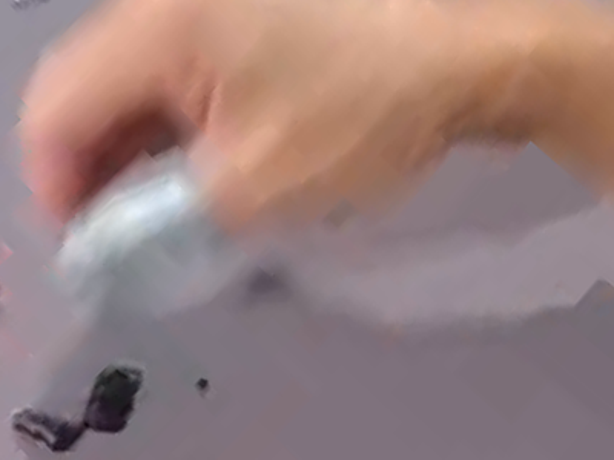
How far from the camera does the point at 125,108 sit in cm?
26.2

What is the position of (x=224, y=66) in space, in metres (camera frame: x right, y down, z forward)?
(-0.019, -0.038, 0.249)

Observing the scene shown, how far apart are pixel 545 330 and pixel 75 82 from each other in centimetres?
17.2

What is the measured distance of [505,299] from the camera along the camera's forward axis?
34.8 centimetres

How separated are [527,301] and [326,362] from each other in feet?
0.227

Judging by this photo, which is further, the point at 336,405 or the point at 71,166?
the point at 336,405

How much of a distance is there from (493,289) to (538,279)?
1.5cm

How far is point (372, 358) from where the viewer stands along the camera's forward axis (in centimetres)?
34.2

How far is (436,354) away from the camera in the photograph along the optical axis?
34.5 cm

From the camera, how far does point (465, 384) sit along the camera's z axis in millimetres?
344

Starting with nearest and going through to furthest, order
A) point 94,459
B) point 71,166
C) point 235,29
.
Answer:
point 235,29 → point 71,166 → point 94,459

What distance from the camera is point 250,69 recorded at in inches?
9.80

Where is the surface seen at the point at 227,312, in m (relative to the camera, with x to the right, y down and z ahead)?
(-0.025, 0.026, 0.335)

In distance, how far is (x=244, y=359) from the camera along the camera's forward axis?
0.332 meters

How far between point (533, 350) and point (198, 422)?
11.0cm

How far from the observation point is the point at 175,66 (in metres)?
0.252

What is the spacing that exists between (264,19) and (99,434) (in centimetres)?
14.3

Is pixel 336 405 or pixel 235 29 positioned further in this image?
pixel 336 405

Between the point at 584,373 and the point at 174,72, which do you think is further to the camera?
the point at 584,373

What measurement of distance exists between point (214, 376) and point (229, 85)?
0.113 m

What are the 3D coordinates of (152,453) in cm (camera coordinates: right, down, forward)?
(-4.6, 6.7, 32.0)

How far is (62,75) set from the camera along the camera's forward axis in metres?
0.266

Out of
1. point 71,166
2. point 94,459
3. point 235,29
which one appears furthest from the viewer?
point 94,459
